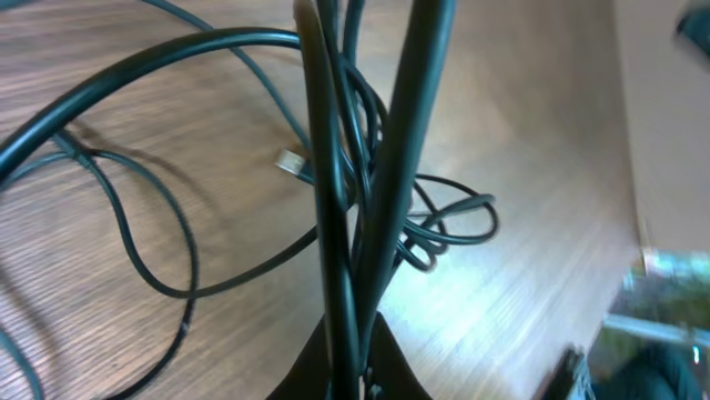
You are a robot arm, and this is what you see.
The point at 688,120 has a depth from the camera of 61 cm.
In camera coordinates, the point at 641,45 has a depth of 61 cm.
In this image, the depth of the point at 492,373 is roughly 39 cm.
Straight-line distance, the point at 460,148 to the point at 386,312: 17 cm.
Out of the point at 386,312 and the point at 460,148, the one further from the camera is the point at 460,148.
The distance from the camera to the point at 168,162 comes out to 19 cm.
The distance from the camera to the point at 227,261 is 21 cm.
